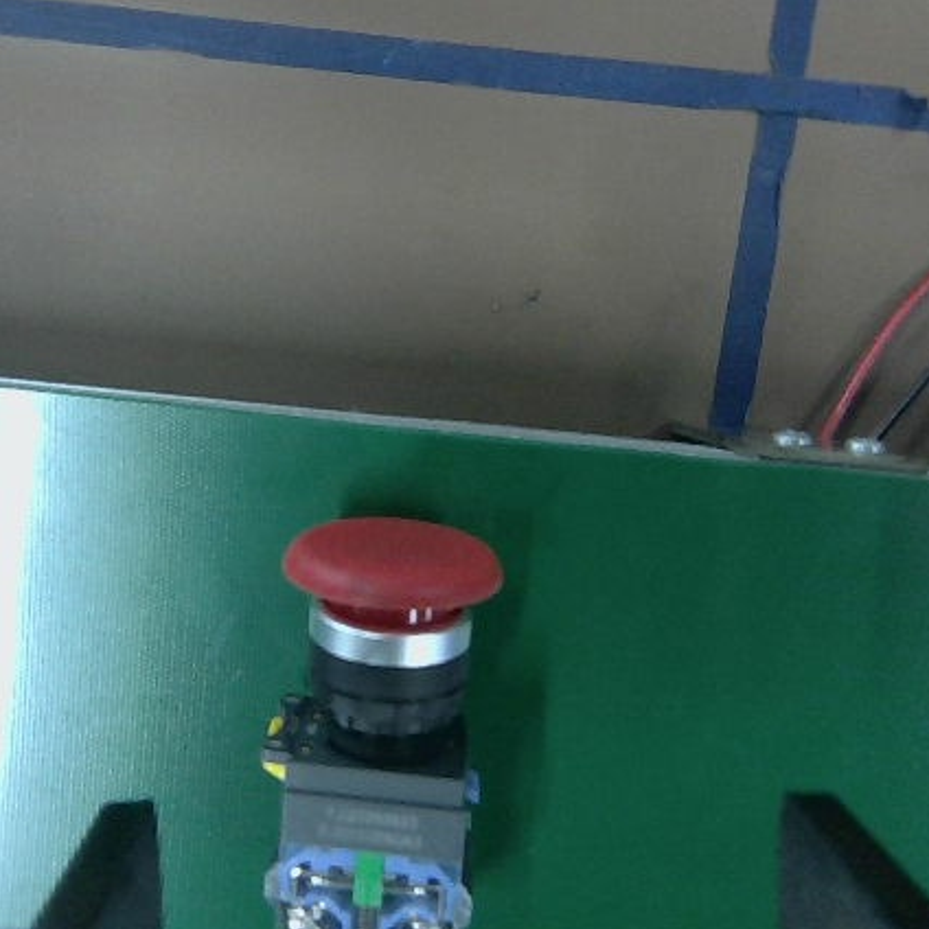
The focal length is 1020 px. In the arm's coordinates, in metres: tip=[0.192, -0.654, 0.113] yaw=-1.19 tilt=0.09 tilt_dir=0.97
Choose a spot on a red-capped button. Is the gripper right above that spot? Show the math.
Red-capped button: pixel (371, 564)
Spot straight below the gripper: (461, 775)
Error right in the image ~ -0.015 m
Error up in the image ~ 0.037 m
Image right, in the arm's axes = (cos(yaw), sin(yaw)) = (cos(-1.19), sin(-1.19)) = (0.372, -0.928)
Image up, in the arm's axes = (-sin(yaw), cos(yaw)) = (0.928, 0.372)
Move = error right * image right + error up * image up = -0.015 * (0.372, -0.928) + 0.037 * (0.928, 0.372) = (0.029, 0.028) m
Goal = tip + move = (0.192, -0.654) + (0.029, 0.028) = (0.221, -0.626) m
Length of the move = sqrt(0.029**2 + 0.028**2) = 0.040 m
Lined up (within 0.02 m)? 0.040 >= 0.02, so no
